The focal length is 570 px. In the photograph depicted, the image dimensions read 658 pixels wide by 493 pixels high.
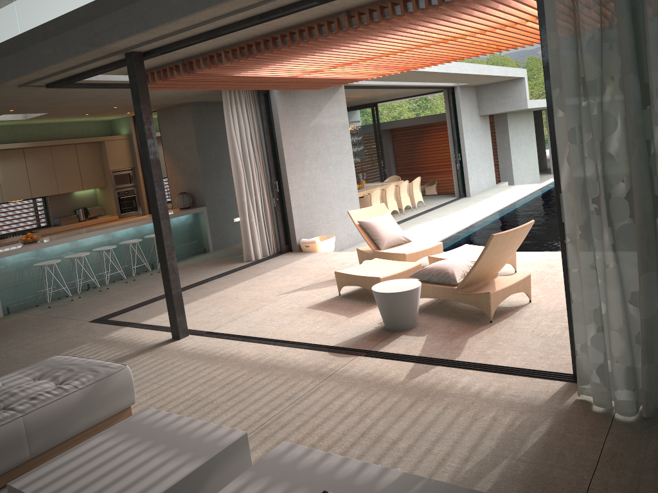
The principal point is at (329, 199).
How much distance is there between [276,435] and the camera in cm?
362

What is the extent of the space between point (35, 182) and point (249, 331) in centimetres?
700

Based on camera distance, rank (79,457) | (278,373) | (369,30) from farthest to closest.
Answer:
(369,30) → (278,373) → (79,457)

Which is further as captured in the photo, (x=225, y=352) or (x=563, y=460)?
(x=225, y=352)

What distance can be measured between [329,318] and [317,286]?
1438 millimetres

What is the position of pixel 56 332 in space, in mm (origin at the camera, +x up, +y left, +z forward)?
(-1602, 3251, 6784)

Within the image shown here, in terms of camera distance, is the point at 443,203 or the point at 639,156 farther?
the point at 443,203

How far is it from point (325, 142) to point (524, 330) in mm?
6642

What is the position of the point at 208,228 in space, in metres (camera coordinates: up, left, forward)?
(-0.58, 2.38, 11.21)

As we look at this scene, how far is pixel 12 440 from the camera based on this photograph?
3.44 m

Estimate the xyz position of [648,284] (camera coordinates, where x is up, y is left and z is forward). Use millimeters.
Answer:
(-471, -1765, 3136)

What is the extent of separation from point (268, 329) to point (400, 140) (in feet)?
57.9

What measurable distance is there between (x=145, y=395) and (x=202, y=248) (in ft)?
21.9

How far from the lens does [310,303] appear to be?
21.8 feet

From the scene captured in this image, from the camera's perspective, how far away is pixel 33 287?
8.54 meters

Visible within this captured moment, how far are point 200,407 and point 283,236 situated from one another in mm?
5923

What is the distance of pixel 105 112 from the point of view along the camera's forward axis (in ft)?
35.0

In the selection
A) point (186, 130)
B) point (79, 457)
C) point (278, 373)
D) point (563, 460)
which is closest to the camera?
point (563, 460)

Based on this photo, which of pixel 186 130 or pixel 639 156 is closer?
pixel 639 156

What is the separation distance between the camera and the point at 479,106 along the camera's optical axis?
57.8 feet

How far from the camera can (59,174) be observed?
439 inches

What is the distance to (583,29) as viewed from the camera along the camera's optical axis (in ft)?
10.4

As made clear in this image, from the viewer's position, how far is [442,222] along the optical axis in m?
12.9
